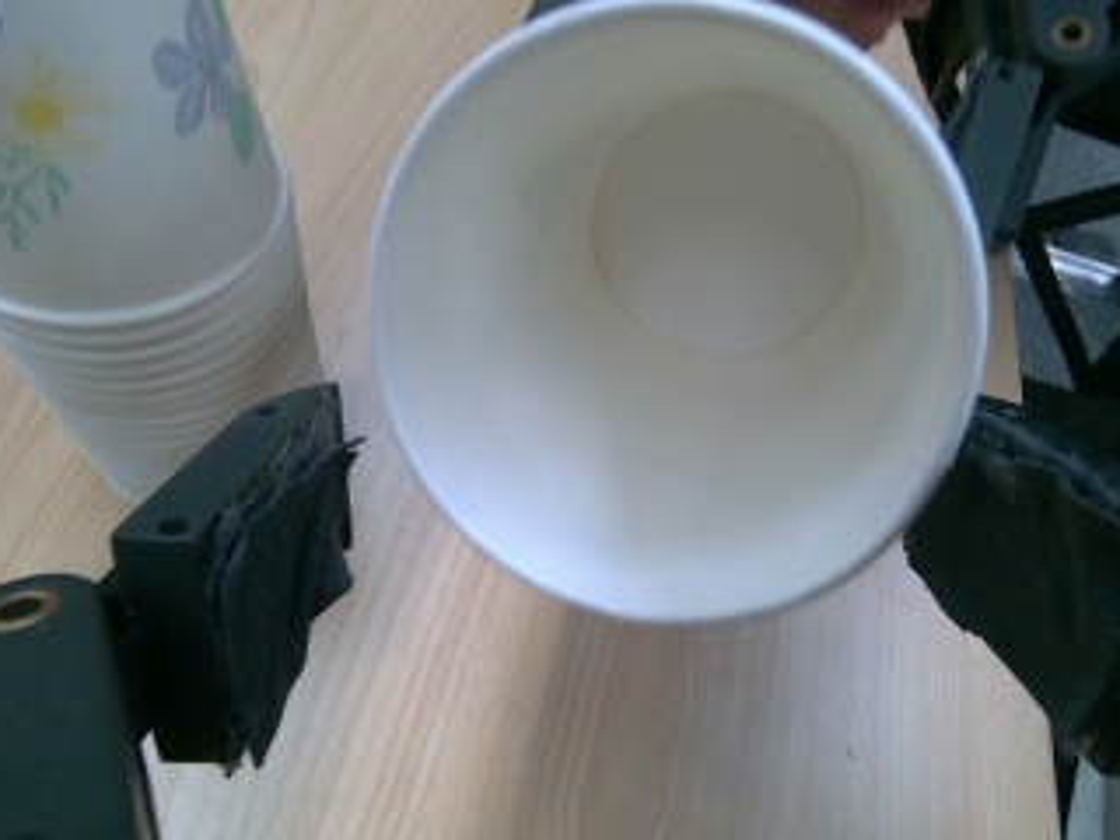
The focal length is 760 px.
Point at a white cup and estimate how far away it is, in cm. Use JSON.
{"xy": [680, 267], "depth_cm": 13.5}
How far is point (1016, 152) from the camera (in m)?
0.110
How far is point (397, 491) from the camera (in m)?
0.241
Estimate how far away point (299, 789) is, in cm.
19.4
